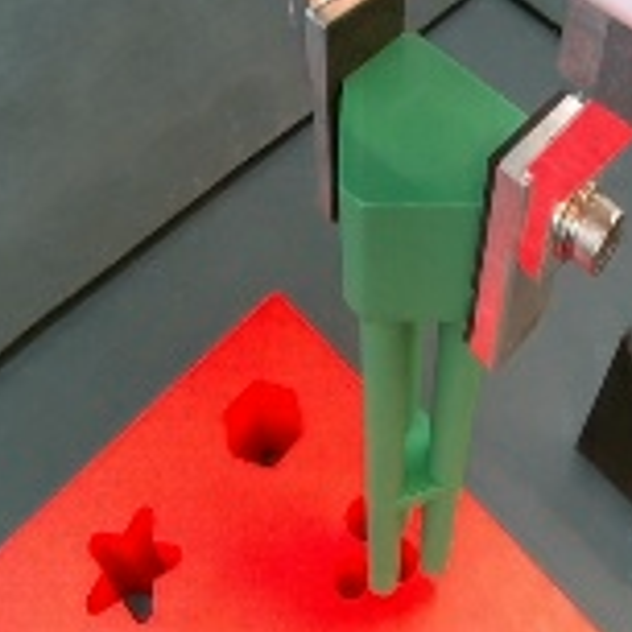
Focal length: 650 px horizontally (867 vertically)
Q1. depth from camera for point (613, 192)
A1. The camera is 428 millimetres from point (613, 192).

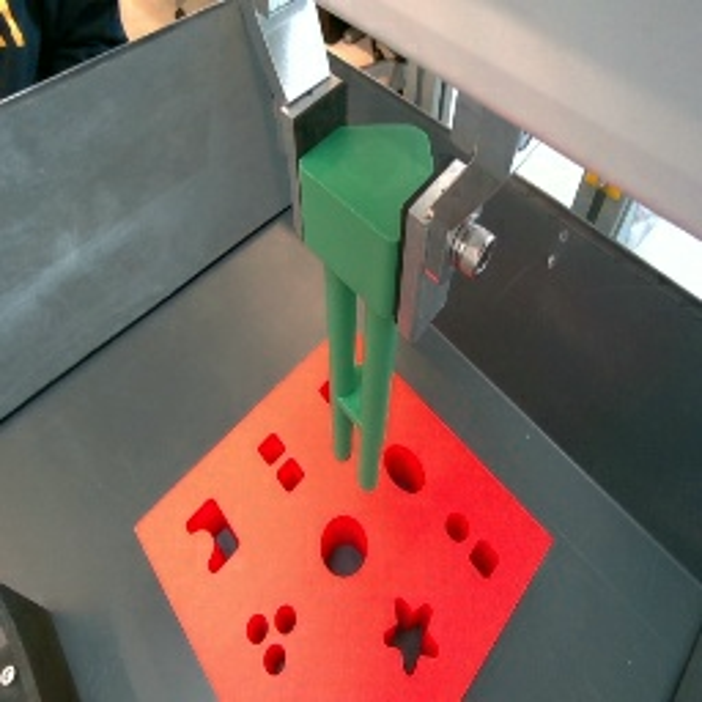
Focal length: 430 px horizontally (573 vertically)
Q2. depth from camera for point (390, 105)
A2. The camera is 401 millimetres from point (390, 105).

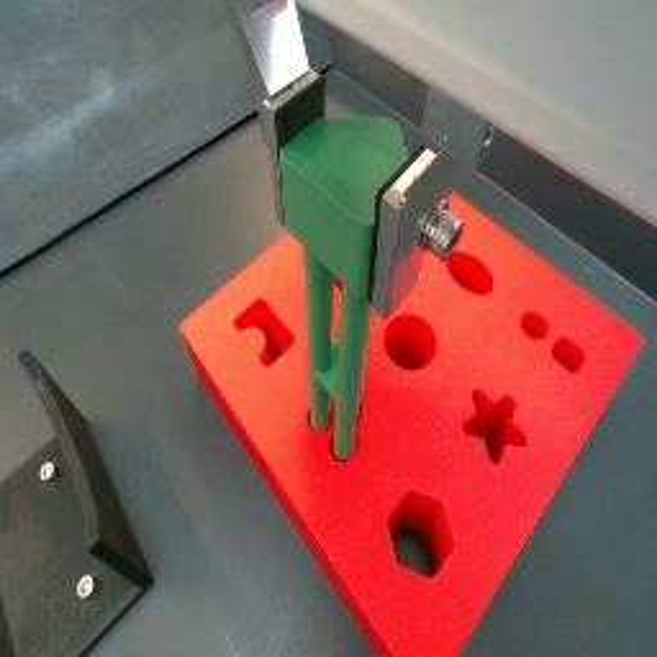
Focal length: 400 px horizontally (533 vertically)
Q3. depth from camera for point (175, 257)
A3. The camera is 387 millimetres from point (175, 257).

